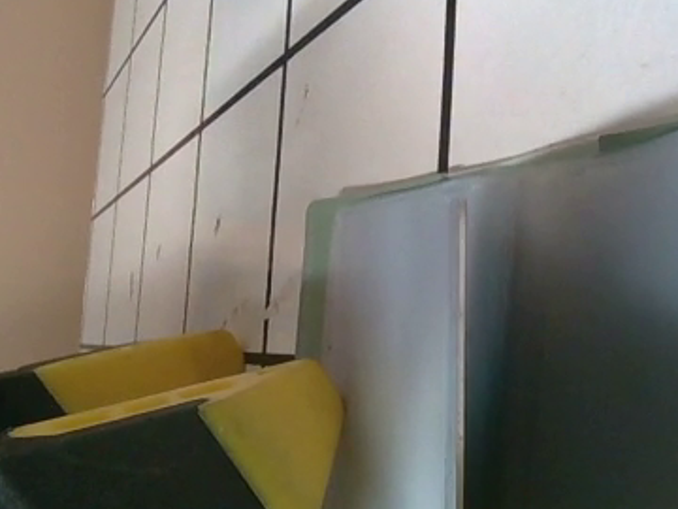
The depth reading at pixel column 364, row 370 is 161 mm.
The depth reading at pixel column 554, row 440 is 106 mm.
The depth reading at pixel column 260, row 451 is 139 mm.
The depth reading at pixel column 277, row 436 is 144 mm.
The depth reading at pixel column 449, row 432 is 127 mm.
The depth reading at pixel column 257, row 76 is 282 mm.
